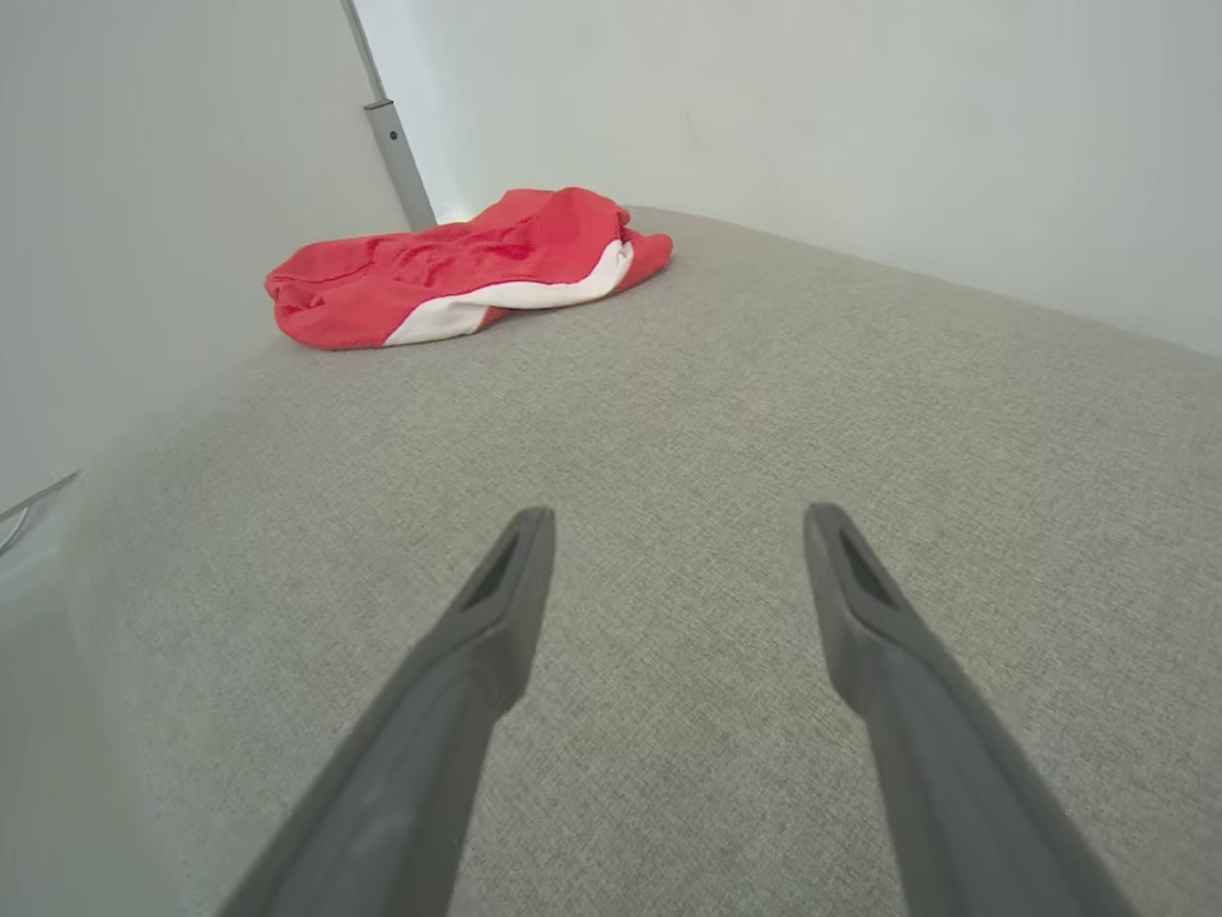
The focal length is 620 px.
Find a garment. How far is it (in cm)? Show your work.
Location: (407, 288)
Endpoints: (276, 319), (626, 225)
Size in the image = √((626 - 276)² + (319 - 225)²) = 362 px
Real size ≈ 25.7 cm
Depth = focal length × real size / size in the image = 620 × 25.7 / 362 = 44.0 cm
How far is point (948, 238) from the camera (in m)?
0.54
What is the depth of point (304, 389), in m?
0.38
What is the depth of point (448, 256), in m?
0.45
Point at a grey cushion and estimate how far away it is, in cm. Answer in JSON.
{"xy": [1193, 549], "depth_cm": 21.4}
